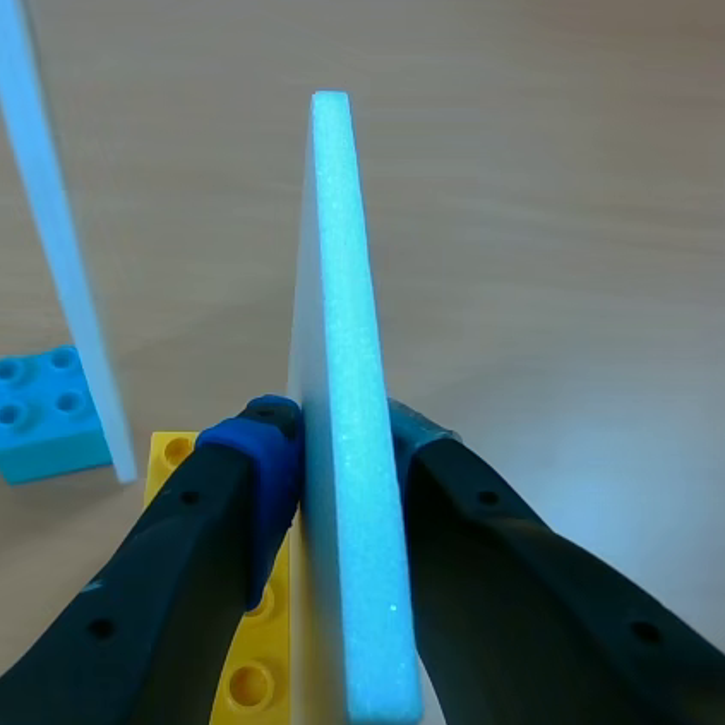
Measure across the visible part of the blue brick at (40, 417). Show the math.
Physical size ≈ 3.5 cm
Endpoints: (28, 358), (53, 475)
Apparent size = √((53 − 28)² + (475 − 358)²) = 120 px
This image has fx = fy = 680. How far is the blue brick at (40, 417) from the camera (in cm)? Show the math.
Distance from the camera = focal length × physical size / apparent size = 680 × 3.5 / 120 = 19.8 cm
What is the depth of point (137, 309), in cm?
24.2
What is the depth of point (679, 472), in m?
0.212
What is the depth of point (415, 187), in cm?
29.0
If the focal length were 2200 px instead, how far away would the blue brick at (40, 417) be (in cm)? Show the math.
Distance from the camera = focal length × physical size / apparent size = 2200 × 3.5 / 120 = 64.2 cm
